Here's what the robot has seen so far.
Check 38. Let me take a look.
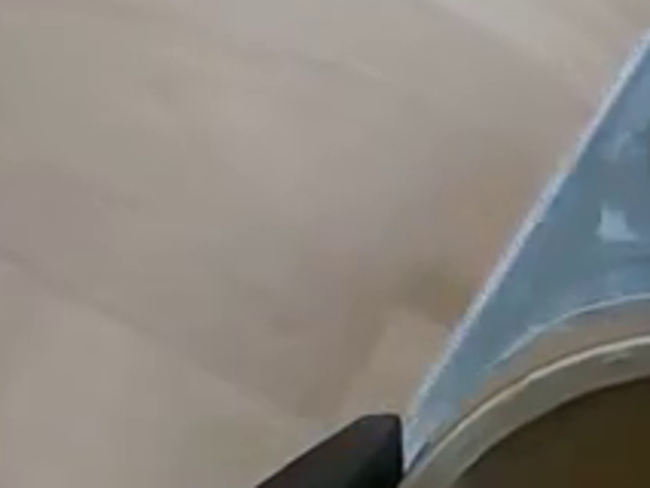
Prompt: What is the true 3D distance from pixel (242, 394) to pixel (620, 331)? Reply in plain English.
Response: Straight line: 158 millimetres.

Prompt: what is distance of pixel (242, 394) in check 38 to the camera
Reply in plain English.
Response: The camera is 227 millimetres from pixel (242, 394) in check 38.

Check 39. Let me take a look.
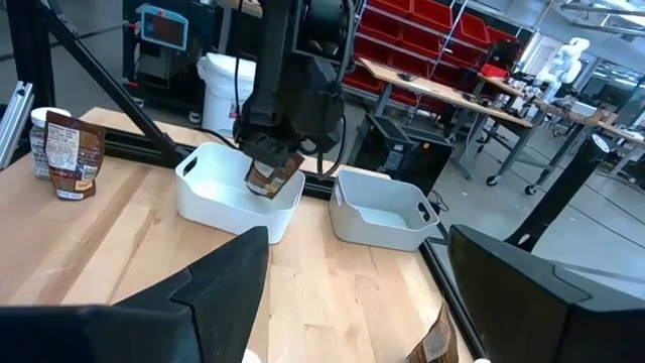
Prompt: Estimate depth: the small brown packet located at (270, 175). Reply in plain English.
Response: 537 millimetres, roughly.

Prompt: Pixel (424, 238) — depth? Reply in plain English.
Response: 630 millimetres, roughly.

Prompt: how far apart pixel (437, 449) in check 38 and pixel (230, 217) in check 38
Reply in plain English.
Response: Roughly 153 millimetres in a straight line.

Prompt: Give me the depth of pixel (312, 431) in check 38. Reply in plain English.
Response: About 224 millimetres.

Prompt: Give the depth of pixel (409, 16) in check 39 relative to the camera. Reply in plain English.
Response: Somewhere near 3891 millimetres.

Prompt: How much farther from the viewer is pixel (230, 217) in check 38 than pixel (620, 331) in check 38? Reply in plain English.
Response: by 150 millimetres

